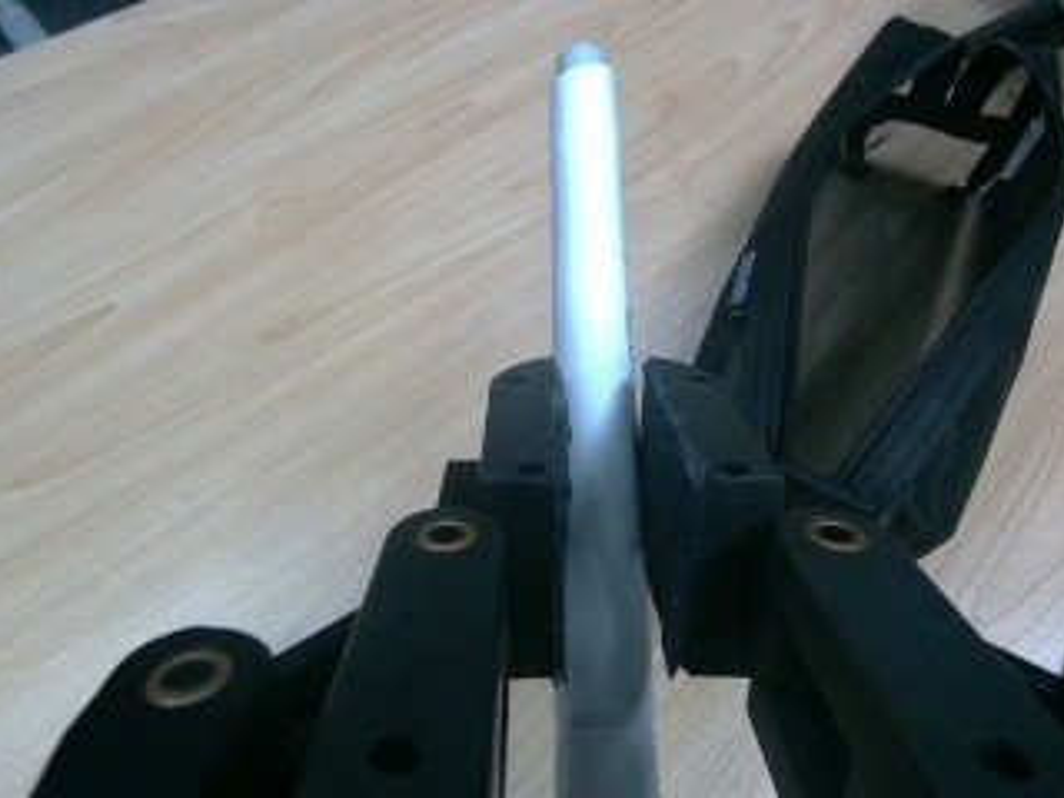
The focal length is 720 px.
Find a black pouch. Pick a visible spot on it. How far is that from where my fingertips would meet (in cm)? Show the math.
Where the fingertips would meet: at (593, 447), depth ≈ 11.4 cm
Black pouch: at (862, 347), depth ≈ 25.4 cm
Forward = object depth − fingertip depth = 25.4 − 11.4 = 14.0 cm
Right of the fingertips ≈ 10.7 cm
Down from the fingertips ≈ -2.6 cm
Total distance = √(forward² + right² + down²) = √(14.0² + 10.7² + (-2.6)²) = 17.8 cm
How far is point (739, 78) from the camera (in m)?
0.340
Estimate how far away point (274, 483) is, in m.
0.231
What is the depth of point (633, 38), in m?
0.359
